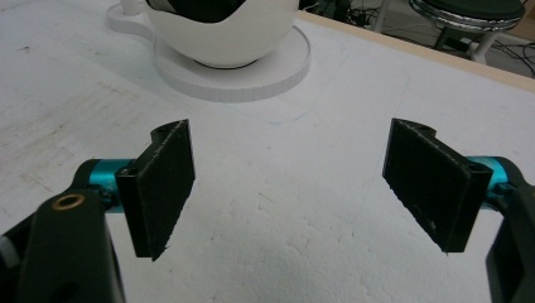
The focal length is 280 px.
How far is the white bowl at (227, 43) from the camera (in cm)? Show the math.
Actual size ≈ 10.6 cm
Opposite edges: (160, 37), (286, 32)
Size in the image = sqrt((286 - 160)^2 + (37 - 32)^2) = 126 px
Depth = focal length * actual size / size in the image = 280 * 10.6 / 126 = 23.6 cm
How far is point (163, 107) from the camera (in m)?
0.237
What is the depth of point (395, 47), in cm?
36.8
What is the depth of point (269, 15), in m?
0.206
